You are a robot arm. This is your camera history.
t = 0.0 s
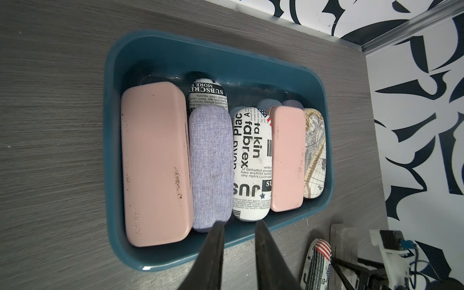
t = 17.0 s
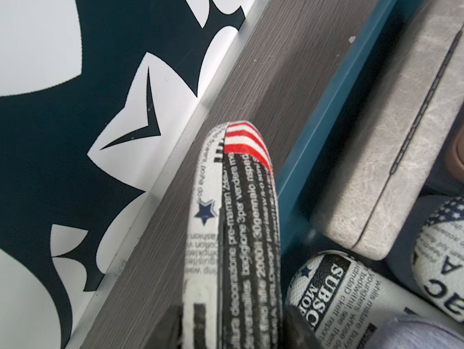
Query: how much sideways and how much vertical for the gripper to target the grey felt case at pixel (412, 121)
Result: right 9.1 cm, up 5.7 cm
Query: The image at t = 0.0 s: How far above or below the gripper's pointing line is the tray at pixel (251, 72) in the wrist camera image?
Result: up 5.8 cm
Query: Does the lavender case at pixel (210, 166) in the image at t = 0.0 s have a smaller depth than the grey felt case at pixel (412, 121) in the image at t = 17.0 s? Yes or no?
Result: no
